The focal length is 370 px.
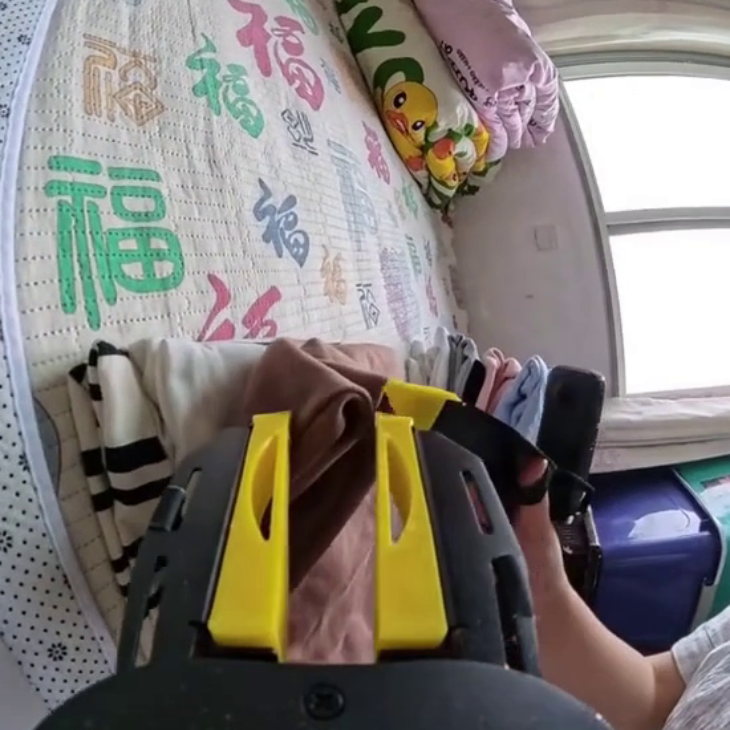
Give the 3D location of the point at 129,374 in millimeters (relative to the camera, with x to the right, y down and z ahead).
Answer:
(-97, 2, 135)

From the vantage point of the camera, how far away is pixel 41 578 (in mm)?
93

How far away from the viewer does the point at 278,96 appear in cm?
30.8

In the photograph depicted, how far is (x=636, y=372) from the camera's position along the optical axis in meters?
1.10

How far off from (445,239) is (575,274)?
40.6 cm

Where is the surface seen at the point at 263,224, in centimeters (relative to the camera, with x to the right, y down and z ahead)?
(-7.4, -10.6, 26.3)

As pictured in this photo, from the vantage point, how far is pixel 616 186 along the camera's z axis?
1060mm

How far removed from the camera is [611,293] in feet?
3.22

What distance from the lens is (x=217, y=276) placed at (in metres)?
0.21

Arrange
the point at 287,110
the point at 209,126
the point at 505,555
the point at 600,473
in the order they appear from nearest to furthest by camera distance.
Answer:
1. the point at 505,555
2. the point at 209,126
3. the point at 287,110
4. the point at 600,473

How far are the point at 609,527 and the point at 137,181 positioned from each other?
0.98 meters

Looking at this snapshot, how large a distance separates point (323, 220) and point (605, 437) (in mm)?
943

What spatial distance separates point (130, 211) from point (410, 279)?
50.2cm

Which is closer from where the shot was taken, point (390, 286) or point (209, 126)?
point (209, 126)

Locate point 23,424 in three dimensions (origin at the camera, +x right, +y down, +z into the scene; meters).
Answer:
(-0.130, 0.019, 0.103)

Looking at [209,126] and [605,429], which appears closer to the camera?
[209,126]

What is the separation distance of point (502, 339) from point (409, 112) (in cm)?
72.3

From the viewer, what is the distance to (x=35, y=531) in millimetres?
97

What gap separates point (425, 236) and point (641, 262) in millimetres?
850

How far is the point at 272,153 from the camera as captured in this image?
0.941 ft

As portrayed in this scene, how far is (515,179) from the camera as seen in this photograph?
3.378 ft

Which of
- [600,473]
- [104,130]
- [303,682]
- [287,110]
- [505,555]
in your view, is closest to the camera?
[303,682]
